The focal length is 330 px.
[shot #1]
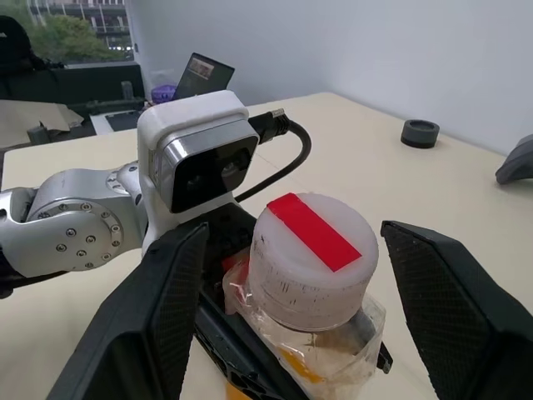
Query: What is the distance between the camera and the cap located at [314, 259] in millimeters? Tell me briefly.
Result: That's 93 mm.
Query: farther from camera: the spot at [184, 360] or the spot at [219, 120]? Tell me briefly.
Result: The spot at [219, 120], it's more distant.
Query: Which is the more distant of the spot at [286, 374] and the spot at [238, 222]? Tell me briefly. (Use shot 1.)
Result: That would be the spot at [238, 222].
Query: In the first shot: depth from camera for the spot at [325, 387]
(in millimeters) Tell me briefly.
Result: It's about 103 mm away.
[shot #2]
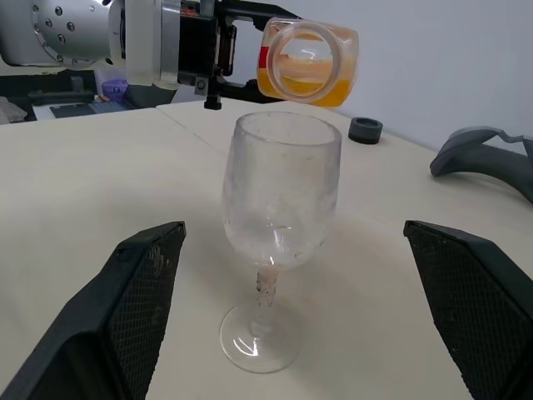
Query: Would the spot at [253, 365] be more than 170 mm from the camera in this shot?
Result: Yep
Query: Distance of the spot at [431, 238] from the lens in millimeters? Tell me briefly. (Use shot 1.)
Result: 80 mm or so.
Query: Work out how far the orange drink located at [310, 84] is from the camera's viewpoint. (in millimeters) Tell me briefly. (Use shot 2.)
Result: About 188 mm from the camera.
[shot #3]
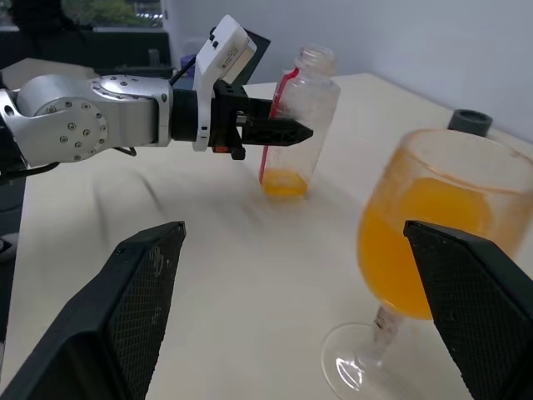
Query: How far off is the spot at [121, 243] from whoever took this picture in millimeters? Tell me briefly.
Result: 81 mm.
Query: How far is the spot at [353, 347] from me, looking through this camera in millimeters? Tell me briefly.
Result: Close to 255 mm.
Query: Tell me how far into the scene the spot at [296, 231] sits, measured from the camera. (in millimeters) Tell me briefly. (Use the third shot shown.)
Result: Somewhere near 360 mm.
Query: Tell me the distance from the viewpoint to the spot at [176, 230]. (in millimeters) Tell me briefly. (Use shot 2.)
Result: Looks like 97 mm.
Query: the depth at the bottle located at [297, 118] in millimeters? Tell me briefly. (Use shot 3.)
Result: The bottle located at [297, 118] sits about 324 mm away.
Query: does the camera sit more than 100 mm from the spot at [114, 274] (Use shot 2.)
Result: Nope
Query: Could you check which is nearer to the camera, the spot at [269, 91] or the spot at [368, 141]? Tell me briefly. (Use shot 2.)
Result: The closer one is the spot at [269, 91].
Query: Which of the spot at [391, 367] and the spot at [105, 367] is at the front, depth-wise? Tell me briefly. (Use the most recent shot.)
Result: The spot at [105, 367], I think.
